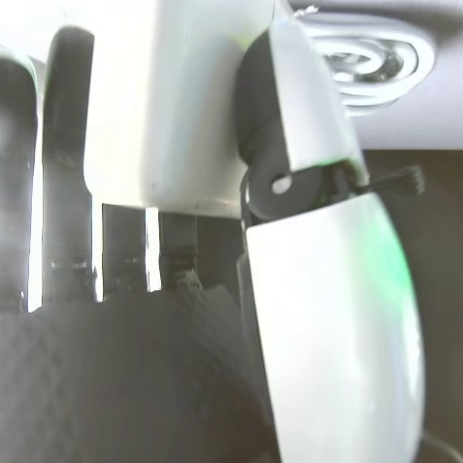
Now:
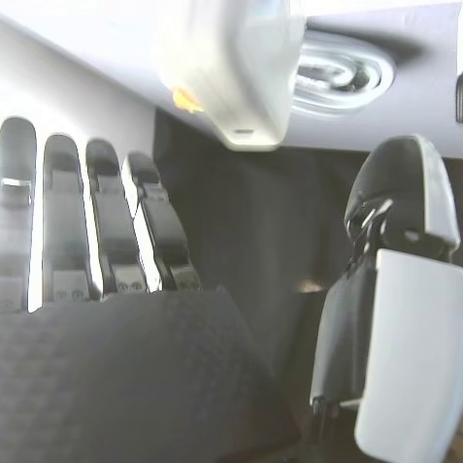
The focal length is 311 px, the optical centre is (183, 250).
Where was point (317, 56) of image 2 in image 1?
[334, 43]
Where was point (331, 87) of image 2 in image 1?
[355, 79]
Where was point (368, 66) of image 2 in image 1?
[400, 49]
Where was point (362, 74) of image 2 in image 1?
[393, 60]
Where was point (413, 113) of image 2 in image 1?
[459, 100]
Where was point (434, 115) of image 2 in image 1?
out of view
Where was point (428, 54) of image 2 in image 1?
out of view
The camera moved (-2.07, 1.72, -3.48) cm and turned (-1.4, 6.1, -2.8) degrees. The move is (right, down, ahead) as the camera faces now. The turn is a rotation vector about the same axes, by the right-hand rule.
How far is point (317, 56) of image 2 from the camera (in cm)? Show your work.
Match in image 1: (334, 43)
Lens distortion: too large to triangulate
Depth ≈ 21.1 cm
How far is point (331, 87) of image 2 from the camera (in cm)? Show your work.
Match in image 1: (355, 79)
Lens distortion: too large to triangulate
Depth ≈ 24.5 cm
